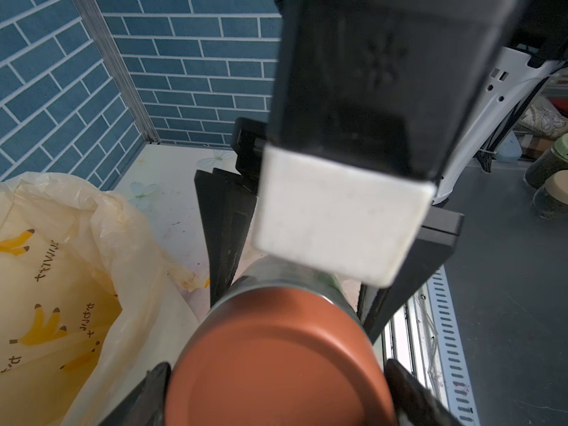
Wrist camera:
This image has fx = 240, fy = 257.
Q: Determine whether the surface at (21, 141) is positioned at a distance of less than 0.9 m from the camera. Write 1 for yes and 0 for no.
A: 1
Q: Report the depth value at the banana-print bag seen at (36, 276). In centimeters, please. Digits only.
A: 29.5
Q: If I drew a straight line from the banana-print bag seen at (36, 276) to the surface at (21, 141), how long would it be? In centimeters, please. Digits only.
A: 34.2
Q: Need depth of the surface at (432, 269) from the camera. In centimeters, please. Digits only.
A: 11.2
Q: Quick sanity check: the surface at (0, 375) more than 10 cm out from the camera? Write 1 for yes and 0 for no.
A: 1
